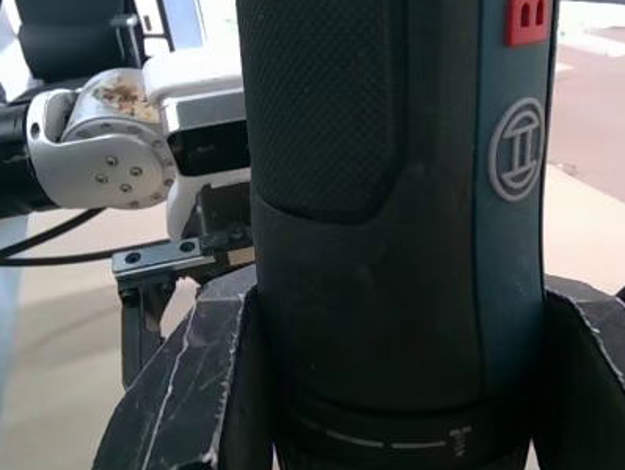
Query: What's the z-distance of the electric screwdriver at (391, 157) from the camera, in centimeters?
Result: 6.2
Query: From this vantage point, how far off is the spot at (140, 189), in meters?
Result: 0.298
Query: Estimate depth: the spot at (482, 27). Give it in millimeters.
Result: 58
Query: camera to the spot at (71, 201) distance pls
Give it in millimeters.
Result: 300
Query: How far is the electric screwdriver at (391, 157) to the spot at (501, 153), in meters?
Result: 0.012
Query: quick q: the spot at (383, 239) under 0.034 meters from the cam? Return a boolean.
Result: false
